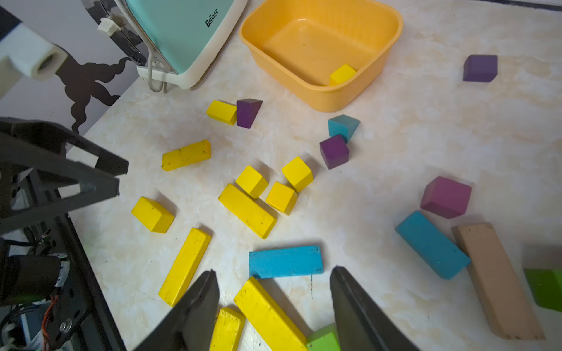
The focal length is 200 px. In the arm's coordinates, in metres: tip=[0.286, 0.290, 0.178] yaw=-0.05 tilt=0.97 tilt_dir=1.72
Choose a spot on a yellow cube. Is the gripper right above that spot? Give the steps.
Yellow cube: at (149, 211)
Spot straight below the gripper: (311, 279)
Gap right in the image ≈ -0.239 m
Gap up in the image ≈ 0.084 m
Image right, in the arm's axes = (cos(yaw), sin(yaw)) = (cos(-0.05), sin(-0.05)) = (0.999, -0.050)
Image up, in the arm's axes = (-sin(yaw), cos(yaw)) = (0.050, 0.999)
Move = gap right × image right + gap up × image up = -0.239 × (0.999, -0.050) + 0.084 × (0.050, 0.999) = (-0.235, 0.096) m
Target = tip + move = (0.286, 0.290) + (-0.235, 0.096) = (0.051, 0.386) m
Length of the move = √((-0.235)² + 0.096²) = 0.254 m
Lined up (within 0.02 m)? 0.254 ≥ 0.02, so no
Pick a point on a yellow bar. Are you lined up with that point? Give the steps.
Yellow bar: at (246, 210)
Spot straight below the gripper: (311, 279)
Gap right in the image ≈ -0.083 m
Gap up in the image ≈ 0.080 m
Image right, in the arm's axes = (cos(yaw), sin(yaw)) = (cos(-0.05), sin(-0.05)) = (0.999, -0.050)
Image up, in the arm's axes = (-sin(yaw), cos(yaw)) = (0.050, 0.999)
Move = gap right × image right + gap up × image up = -0.083 × (0.999, -0.050) + 0.080 × (0.050, 0.999) = (-0.079, 0.084) m
Target = tip + move = (0.286, 0.290) + (-0.079, 0.084) = (0.207, 0.374) m
Length of the move = √((-0.079)² + 0.084²) = 0.115 m
Lined up (within 0.02 m)? 0.115 ≥ 0.02, so no
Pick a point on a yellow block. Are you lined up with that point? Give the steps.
Yellow block: at (184, 267)
Spot straight below the gripper: (311, 279)
Gap right in the image ≈ -0.171 m
Gap up in the image ≈ 0.011 m
Image right, in the arm's axes = (cos(yaw), sin(yaw)) = (cos(-0.05), sin(-0.05)) = (0.999, -0.050)
Image up, in the arm's axes = (-sin(yaw), cos(yaw)) = (0.050, 0.999)
Move = gap right × image right + gap up × image up = -0.171 × (0.999, -0.050) + 0.011 × (0.050, 0.999) = (-0.170, 0.020) m
Target = tip + move = (0.286, 0.290) + (-0.170, 0.020) = (0.116, 0.310) m
Length of the move = √((-0.170)² + 0.020²) = 0.171 m
Lined up (within 0.02 m)? 0.171 ≥ 0.02, so no
